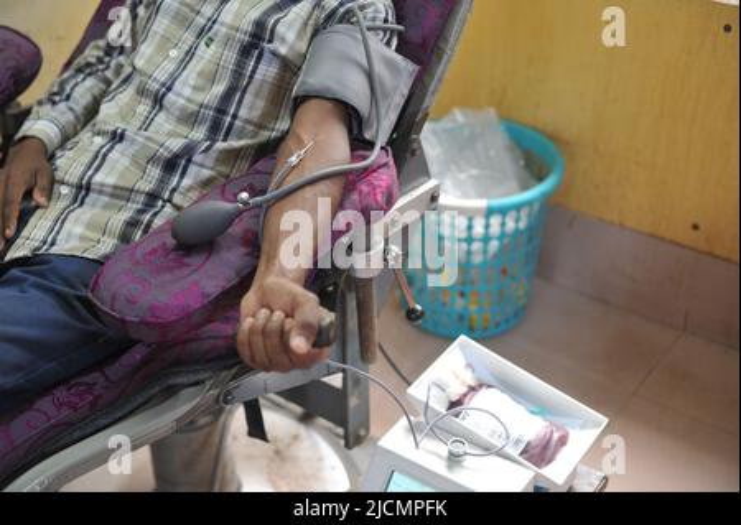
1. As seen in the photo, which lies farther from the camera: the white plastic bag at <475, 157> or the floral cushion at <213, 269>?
The white plastic bag
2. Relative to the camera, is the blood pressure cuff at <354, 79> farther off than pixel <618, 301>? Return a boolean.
False
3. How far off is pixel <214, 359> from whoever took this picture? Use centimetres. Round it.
179 centimetres
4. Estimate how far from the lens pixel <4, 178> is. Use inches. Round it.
79 inches
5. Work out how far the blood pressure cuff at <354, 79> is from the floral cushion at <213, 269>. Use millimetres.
314 millimetres
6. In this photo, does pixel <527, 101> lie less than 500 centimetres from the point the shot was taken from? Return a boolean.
True
